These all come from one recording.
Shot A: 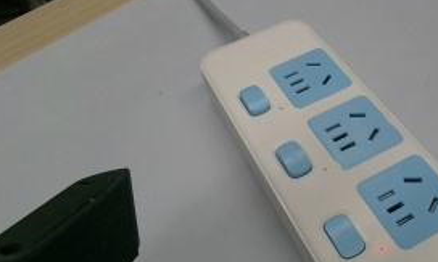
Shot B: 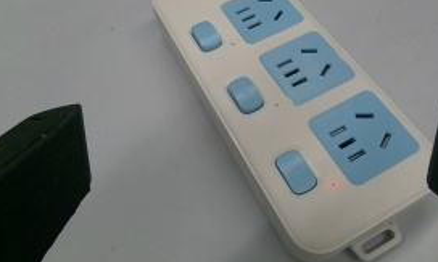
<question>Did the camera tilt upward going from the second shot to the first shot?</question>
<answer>yes</answer>
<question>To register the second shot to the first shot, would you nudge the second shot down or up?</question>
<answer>down</answer>
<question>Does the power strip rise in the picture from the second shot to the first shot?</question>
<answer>no</answer>
